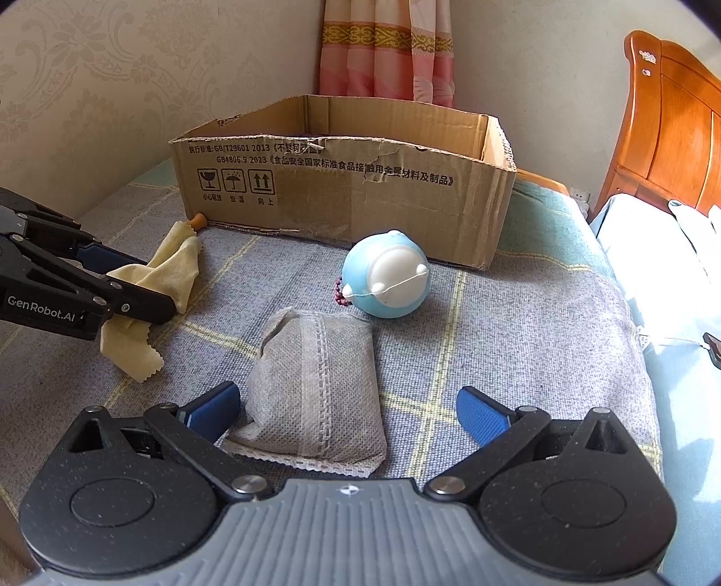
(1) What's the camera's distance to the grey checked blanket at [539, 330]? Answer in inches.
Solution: 7.2 in.
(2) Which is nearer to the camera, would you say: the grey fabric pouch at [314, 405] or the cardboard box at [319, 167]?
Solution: The grey fabric pouch.
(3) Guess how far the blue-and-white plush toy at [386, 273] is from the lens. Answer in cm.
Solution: 16.1 cm.
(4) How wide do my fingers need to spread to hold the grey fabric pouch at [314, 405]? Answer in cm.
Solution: 5.8 cm.
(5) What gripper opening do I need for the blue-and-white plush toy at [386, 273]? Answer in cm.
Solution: 4.6 cm.
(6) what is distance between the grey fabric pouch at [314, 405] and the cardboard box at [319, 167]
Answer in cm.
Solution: 14.5 cm.
